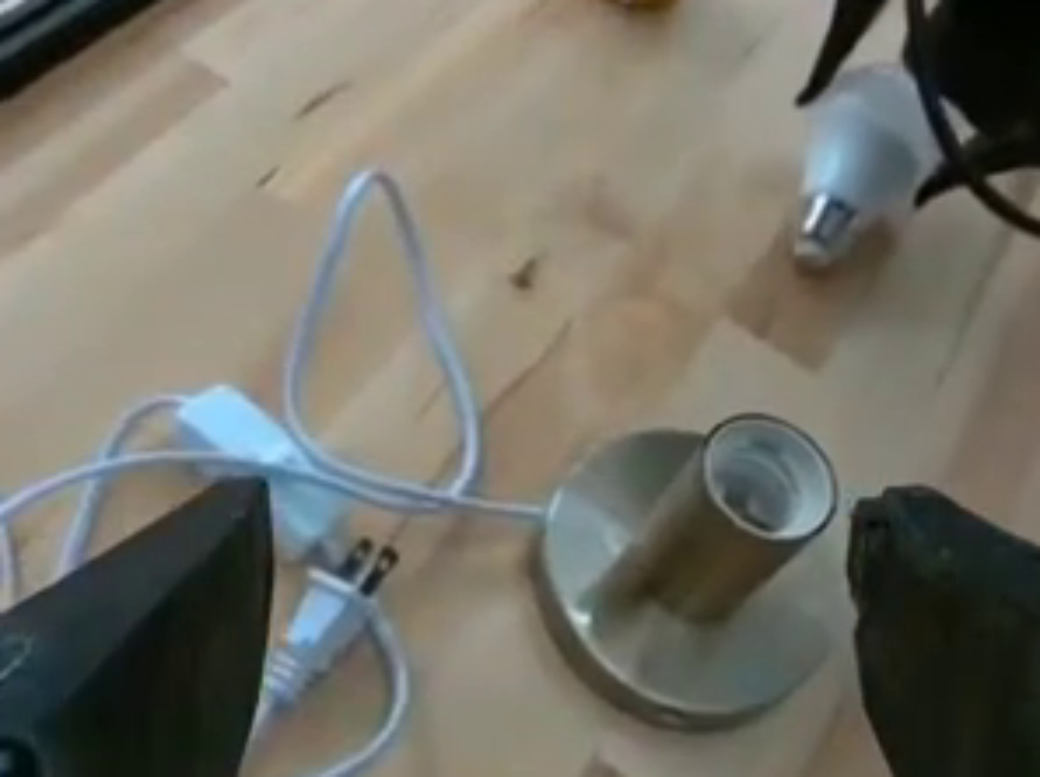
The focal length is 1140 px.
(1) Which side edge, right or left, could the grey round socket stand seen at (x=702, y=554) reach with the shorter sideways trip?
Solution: right
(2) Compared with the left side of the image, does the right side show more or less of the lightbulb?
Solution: more
